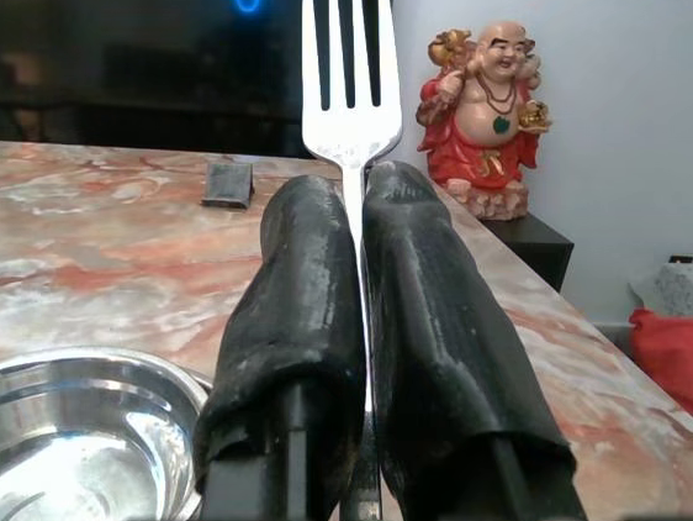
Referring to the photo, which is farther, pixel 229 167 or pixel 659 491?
pixel 229 167

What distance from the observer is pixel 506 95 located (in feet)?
3.625

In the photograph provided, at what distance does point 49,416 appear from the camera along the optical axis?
0.775 ft

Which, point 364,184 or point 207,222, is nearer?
point 364,184

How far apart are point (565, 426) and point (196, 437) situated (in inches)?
11.70

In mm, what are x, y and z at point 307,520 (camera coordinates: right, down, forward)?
(-5, 32, 61)

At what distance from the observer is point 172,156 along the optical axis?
33.10 inches

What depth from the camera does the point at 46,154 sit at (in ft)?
2.560

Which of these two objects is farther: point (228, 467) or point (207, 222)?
point (207, 222)

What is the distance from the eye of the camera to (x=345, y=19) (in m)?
0.118

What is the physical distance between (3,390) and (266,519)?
0.733 feet

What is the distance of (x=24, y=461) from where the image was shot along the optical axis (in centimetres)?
22.6

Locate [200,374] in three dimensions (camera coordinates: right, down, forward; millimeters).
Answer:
(-93, 73, 317)

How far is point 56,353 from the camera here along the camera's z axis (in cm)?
24.2

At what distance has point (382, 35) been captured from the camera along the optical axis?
11.7cm

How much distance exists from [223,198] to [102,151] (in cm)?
35.0

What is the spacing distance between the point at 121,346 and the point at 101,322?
0.038 m

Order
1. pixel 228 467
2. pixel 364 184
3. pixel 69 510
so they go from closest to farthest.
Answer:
pixel 228 467
pixel 364 184
pixel 69 510

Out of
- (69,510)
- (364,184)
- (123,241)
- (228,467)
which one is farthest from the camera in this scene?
(123,241)

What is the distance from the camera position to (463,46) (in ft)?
3.693

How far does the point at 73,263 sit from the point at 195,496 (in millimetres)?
321

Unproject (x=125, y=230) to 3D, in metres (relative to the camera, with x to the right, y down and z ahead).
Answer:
(-0.234, -0.032, 0.524)

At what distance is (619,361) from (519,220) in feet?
2.727
